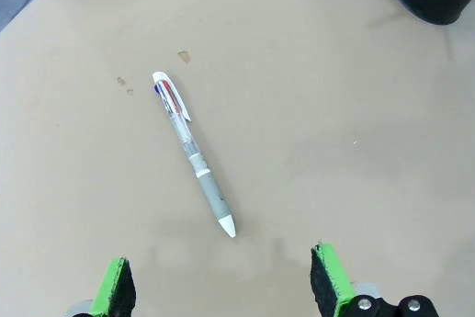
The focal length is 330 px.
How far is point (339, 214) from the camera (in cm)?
23.2
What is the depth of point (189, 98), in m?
0.26
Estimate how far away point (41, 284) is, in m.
0.27
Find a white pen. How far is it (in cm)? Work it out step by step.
Position in the image: (193, 153)
Opposite edges: (158, 71), (234, 236)
Size in pixels = √((234 - 158)² + (236 - 71)²) = 182 px
Actual size ≈ 14.2 cm
Distance from the camera = focal length · actual size / size in pixels = 330 · 14.2 / 182 = 25.7 cm
